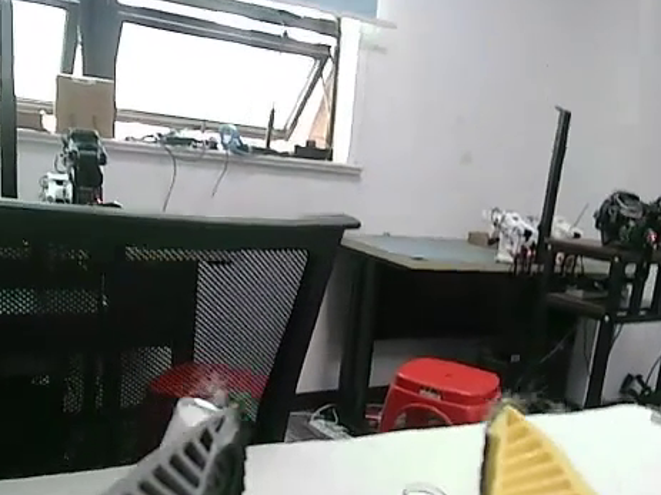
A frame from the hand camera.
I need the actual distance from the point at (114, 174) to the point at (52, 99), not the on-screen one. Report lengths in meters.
0.301 meters
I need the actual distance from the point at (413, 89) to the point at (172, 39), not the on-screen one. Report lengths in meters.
0.973 meters
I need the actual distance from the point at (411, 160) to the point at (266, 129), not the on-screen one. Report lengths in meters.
0.642 meters
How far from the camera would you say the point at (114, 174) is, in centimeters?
214.3 centimeters
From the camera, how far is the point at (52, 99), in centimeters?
204.5 centimeters
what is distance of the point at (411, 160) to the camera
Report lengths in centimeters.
272.7 centimeters
